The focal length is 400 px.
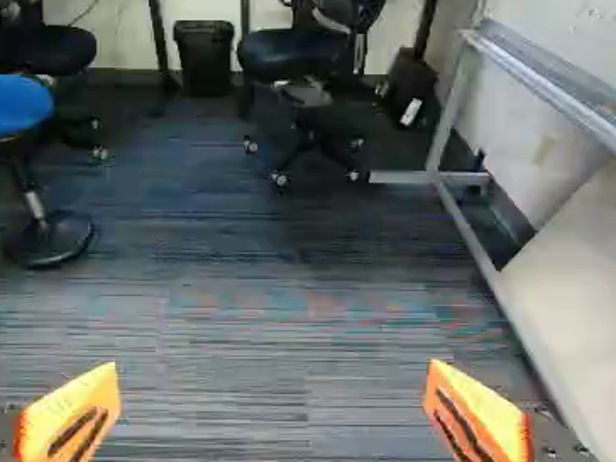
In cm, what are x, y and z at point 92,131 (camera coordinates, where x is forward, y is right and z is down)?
(222.0, -121.6, -56.0)

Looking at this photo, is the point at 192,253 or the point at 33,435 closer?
the point at 33,435

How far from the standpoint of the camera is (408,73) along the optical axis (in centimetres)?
258.4

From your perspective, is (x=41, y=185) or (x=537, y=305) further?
(x=41, y=185)

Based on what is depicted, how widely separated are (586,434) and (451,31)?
7.395 ft

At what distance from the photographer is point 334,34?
1894mm

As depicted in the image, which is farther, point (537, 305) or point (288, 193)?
point (288, 193)

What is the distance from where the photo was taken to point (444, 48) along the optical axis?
2.619m

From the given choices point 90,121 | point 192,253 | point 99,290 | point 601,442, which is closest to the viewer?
point 601,442

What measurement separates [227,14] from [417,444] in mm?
2709

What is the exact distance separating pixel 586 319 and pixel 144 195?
1666mm

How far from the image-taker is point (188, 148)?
7.113 feet

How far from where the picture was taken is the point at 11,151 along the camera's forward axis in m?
1.135

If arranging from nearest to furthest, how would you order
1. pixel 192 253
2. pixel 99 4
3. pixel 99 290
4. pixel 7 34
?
pixel 99 290 < pixel 192 253 < pixel 7 34 < pixel 99 4

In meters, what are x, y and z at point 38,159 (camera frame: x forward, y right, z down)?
(1.965, -1.377, -0.365)

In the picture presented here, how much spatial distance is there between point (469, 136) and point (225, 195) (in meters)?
1.288

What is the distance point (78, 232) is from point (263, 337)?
812mm

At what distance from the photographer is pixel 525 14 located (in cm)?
129.8

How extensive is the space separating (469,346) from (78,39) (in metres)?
2.035

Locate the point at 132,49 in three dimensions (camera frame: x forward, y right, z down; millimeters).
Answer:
(2790, -1204, -1228)

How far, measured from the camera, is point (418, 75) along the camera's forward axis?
2.503 m

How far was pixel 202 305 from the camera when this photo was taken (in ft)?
4.220

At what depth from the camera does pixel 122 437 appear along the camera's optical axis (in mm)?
909
